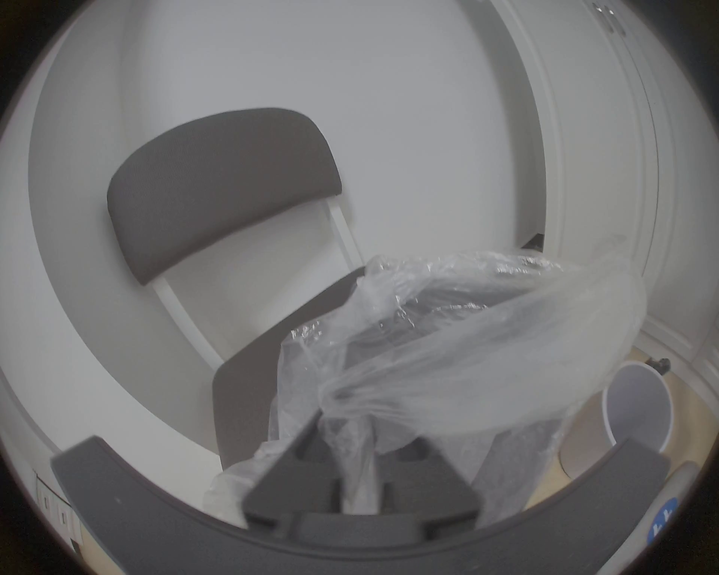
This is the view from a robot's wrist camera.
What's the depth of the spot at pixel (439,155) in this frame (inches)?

Estimated at 18.6 inches.

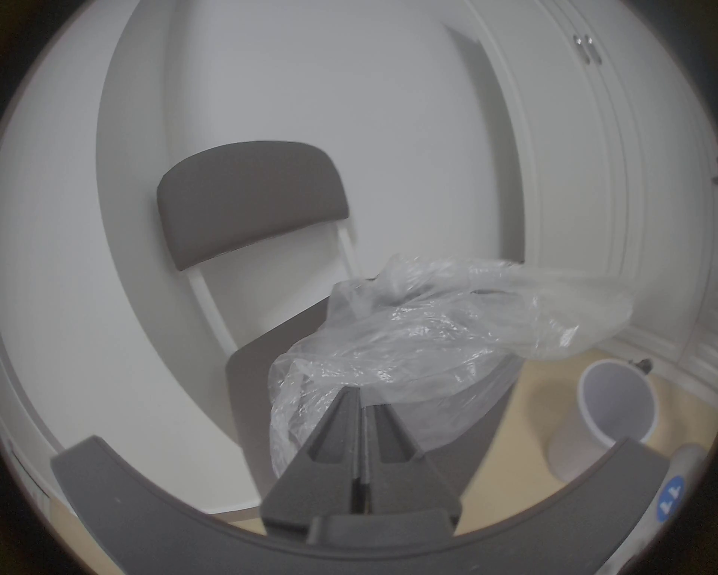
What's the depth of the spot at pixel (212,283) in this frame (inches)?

Estimated at 15.2 inches.

